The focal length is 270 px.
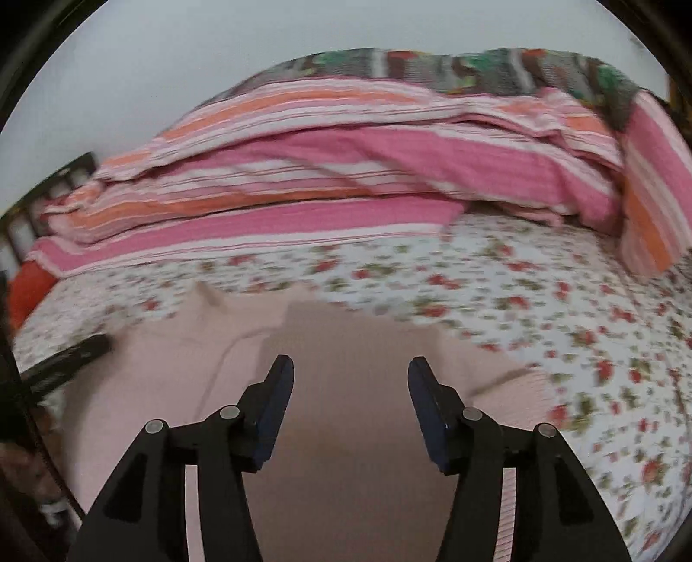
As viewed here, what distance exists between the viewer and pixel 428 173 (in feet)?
1.00

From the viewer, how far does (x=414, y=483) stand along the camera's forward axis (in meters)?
0.11

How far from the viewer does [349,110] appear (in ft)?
0.96

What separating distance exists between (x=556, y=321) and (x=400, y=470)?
189mm

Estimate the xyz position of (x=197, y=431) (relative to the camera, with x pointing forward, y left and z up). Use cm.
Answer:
(7.0, 5.2, -4.6)

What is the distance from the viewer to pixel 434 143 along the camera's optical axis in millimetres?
288

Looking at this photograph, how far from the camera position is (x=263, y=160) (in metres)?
0.33

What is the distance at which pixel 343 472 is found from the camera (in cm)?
12.3

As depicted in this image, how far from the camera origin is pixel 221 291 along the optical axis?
0.872 feet

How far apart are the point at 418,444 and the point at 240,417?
0.344ft

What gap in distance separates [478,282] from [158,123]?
2.973 feet

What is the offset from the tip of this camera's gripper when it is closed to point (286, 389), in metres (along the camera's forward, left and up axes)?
(-0.026, 0.028, -0.003)

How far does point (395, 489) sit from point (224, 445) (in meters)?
0.10

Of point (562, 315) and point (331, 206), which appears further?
point (331, 206)

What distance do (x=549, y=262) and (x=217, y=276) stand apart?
0.42 meters

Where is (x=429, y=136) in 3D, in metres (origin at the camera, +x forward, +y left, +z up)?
(0.288, -0.100, 0.202)

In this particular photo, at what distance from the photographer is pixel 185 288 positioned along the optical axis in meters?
0.30

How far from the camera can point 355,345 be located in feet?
0.63

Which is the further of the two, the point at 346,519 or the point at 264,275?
the point at 264,275

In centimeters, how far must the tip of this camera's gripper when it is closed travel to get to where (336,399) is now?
4.4

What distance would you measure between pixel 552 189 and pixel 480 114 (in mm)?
146

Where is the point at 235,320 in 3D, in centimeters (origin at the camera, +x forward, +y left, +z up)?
(22.8, 10.6, -2.4)

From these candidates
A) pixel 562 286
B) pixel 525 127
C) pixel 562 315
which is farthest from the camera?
pixel 525 127

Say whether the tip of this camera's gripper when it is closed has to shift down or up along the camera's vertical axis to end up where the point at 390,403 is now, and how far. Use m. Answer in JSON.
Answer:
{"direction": "down", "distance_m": 0.031}

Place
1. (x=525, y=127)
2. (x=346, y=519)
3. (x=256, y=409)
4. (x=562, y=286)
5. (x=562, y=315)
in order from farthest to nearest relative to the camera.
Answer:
(x=525, y=127)
(x=562, y=286)
(x=562, y=315)
(x=346, y=519)
(x=256, y=409)

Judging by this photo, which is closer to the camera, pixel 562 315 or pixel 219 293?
pixel 562 315

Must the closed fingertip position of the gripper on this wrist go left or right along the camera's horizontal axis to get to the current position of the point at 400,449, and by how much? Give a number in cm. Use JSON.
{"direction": "right", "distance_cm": 2.7}
